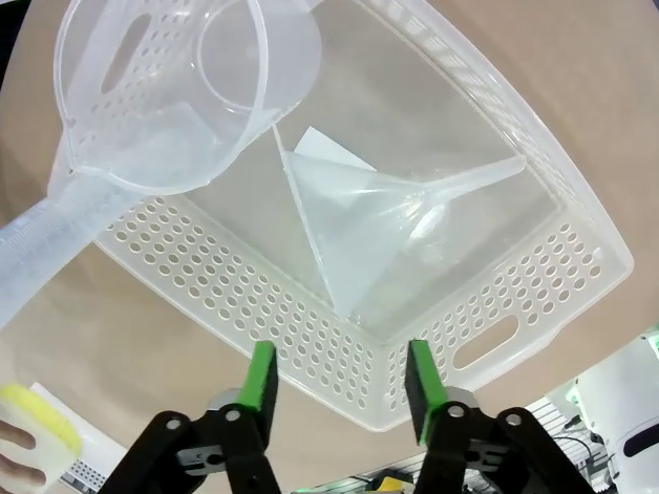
distance camera the small white sheet at (326,152)
Measure in m. 0.241
How far away does the white perforated basket at (257,299) sit from the point where this was shot in m? 0.265
Need to know if the spot at pixel (224,266) is further from the camera than the spot at pixel (483,367). Yes
Looking at this photo, what's the depth of the spot at pixel (312,308) in m? 0.292
How far is the spot at pixel (217,120) from where the picture was taken in m? 0.240
The spot at pixel (527,322) is less than 0.09 m from camera, true? No
How far away does the spot at pixel (445,308) sit from the point where this was shot in m? 0.284
The spot at pixel (574,49) — depth in m? 0.176
